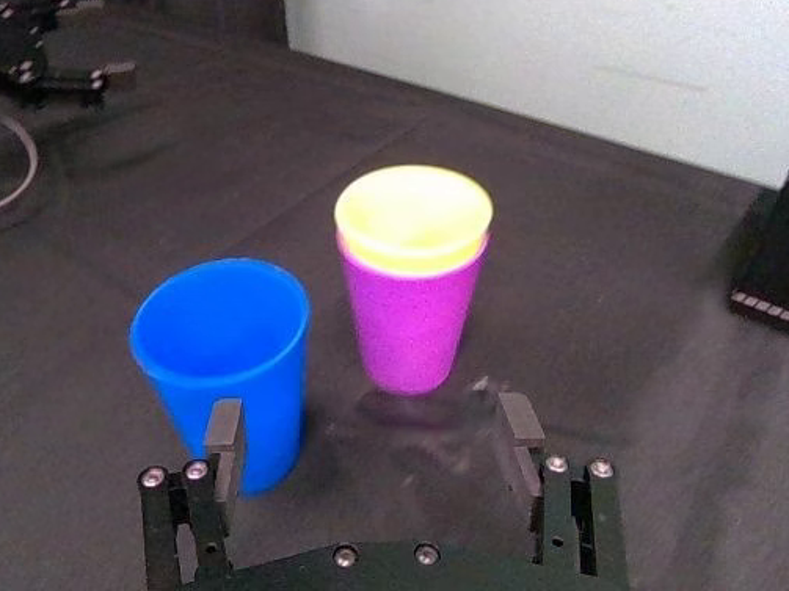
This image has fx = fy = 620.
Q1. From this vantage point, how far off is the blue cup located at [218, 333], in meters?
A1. 0.265 meters

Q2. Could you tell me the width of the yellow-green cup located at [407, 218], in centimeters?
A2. 6.1 centimeters

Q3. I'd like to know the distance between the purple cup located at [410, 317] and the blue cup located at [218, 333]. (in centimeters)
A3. 8.2 centimeters

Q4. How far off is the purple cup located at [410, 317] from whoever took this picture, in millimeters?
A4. 252 millimeters

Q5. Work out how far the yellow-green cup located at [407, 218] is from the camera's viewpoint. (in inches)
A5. 10.1 inches

